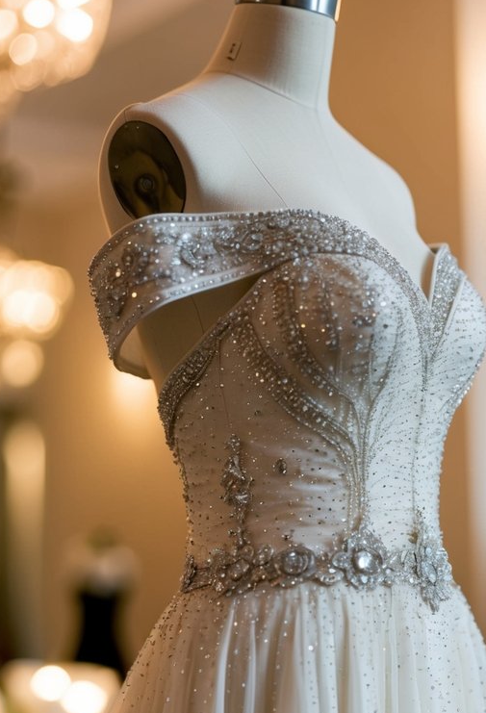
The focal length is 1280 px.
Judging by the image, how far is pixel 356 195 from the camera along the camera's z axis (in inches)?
64.7

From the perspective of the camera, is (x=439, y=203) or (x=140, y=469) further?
(x=140, y=469)

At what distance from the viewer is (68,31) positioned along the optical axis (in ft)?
11.7

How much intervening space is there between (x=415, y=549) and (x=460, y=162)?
2461 millimetres

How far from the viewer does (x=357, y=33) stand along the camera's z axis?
4072 millimetres

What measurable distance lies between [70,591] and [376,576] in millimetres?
5354

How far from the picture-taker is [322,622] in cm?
141

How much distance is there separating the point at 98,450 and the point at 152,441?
2.96 ft

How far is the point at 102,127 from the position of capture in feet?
21.6

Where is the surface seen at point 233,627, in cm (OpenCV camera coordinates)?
(-1, 30, 141)

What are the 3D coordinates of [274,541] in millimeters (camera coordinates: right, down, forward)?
(36, 211, 1453)

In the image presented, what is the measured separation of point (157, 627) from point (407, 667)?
30 cm

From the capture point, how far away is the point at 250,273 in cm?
148

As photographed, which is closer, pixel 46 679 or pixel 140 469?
pixel 46 679

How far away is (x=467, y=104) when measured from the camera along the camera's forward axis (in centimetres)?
382

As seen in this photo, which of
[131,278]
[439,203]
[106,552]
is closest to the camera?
[131,278]

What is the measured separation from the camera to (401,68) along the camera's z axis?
396 centimetres

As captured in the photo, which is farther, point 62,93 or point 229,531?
point 62,93

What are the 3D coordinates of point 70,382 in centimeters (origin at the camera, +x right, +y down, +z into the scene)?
(-92, 14, 681)

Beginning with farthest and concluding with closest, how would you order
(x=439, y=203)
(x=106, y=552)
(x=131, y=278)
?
(x=106, y=552) → (x=439, y=203) → (x=131, y=278)

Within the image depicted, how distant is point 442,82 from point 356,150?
7.40 feet

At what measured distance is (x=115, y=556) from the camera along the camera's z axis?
564cm

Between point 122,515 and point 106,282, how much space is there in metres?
4.79
